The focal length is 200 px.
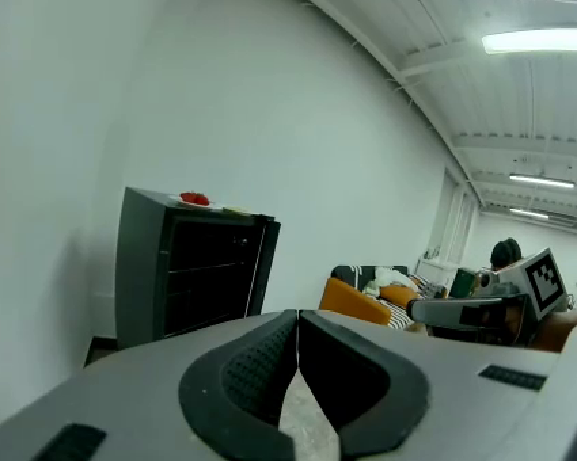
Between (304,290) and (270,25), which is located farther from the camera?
(304,290)

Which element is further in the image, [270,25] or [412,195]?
[412,195]

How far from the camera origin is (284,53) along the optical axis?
3.807ft

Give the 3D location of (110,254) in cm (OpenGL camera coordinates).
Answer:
(-96.8, -14.9, -92.7)

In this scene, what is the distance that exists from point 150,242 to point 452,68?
9.018 feet

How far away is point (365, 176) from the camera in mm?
1835

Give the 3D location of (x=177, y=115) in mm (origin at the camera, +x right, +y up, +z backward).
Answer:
(-626, 626, -958)

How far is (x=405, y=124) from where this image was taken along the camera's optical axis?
2.03 metres

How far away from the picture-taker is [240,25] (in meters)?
0.96

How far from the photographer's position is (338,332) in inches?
3.42

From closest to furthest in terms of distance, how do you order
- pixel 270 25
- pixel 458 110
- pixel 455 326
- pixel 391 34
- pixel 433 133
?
1. pixel 455 326
2. pixel 270 25
3. pixel 391 34
4. pixel 458 110
5. pixel 433 133

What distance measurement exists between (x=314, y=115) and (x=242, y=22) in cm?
85.0

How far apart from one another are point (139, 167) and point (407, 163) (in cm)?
264.4

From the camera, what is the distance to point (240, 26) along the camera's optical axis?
96.2cm

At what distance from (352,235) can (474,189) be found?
4.28 metres

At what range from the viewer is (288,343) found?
0.334ft

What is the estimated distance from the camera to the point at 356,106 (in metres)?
1.60

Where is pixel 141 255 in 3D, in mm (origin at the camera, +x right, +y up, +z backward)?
(-394, -74, -490)

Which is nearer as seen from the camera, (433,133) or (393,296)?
(393,296)

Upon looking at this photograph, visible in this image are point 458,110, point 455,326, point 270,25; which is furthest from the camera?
point 458,110

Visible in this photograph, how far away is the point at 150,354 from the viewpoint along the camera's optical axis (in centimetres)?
6.5

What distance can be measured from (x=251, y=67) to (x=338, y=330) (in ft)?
4.96

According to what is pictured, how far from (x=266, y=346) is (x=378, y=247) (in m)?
2.33
